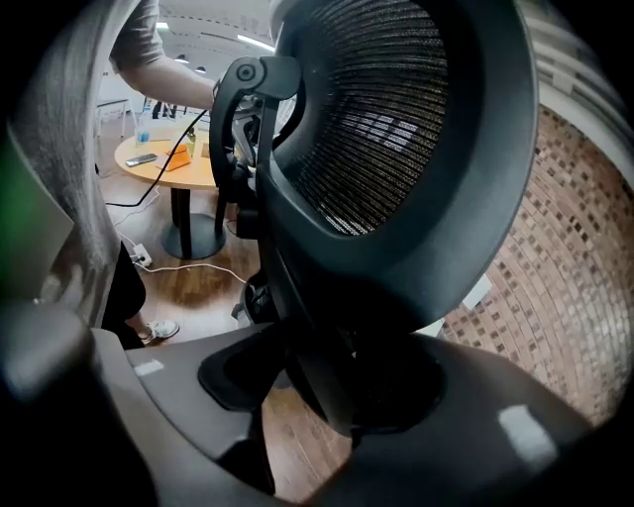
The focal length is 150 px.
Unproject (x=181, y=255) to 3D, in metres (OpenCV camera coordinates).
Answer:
(-1.006, 0.037, 0.871)

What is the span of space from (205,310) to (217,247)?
0.538 metres

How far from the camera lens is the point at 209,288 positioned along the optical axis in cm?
87.6

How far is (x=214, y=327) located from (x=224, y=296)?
0.220 meters

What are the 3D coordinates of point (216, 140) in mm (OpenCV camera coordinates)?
(-167, -181, 182)

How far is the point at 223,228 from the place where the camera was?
4.151ft

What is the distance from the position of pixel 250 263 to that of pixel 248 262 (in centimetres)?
2.0

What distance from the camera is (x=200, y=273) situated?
0.900 metres

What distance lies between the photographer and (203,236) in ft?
3.566

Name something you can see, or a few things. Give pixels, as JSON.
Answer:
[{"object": "backrest", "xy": [396, 149]}]

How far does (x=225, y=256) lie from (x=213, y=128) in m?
1.135

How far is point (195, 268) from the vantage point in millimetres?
900

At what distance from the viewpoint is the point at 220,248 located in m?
1.125

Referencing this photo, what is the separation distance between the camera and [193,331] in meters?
0.660

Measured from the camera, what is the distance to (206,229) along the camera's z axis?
1.147 meters
